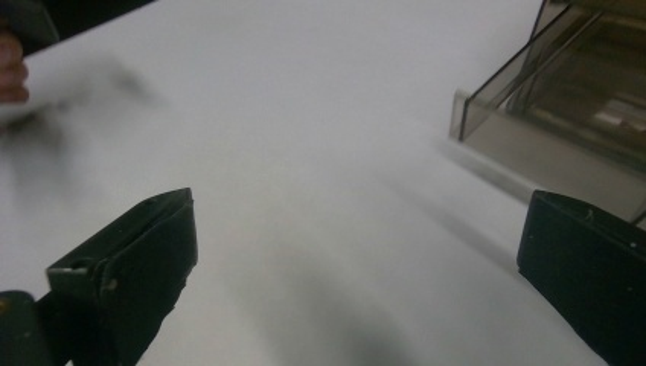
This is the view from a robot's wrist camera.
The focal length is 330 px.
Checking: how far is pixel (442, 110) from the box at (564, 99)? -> About 69 mm
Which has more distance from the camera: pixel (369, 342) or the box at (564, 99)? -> The box at (564, 99)
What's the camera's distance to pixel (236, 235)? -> About 195 mm
